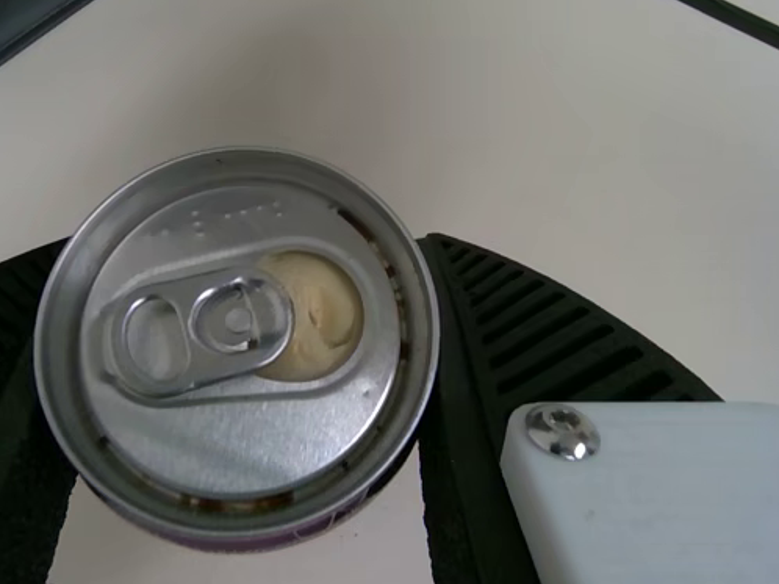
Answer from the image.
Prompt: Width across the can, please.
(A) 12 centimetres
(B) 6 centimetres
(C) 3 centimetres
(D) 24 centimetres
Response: (B) 6 centimetres

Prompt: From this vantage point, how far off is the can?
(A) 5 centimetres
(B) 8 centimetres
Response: (B) 8 centimetres

